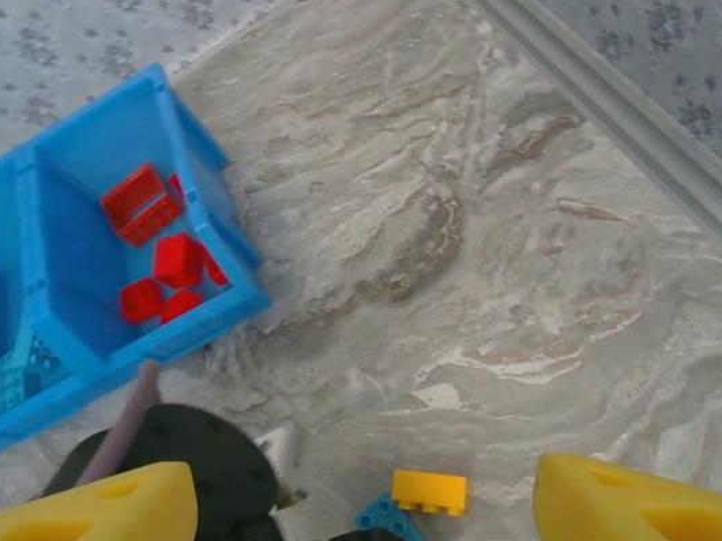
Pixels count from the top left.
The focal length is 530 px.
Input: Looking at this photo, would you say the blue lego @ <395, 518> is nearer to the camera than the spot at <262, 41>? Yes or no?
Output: Yes.
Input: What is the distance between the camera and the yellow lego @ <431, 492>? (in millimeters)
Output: 340 mm.
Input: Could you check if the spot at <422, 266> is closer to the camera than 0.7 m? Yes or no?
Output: Yes.
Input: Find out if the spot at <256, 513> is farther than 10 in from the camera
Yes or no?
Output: No.
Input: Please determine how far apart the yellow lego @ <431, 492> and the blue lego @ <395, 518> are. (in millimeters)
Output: 33 mm.
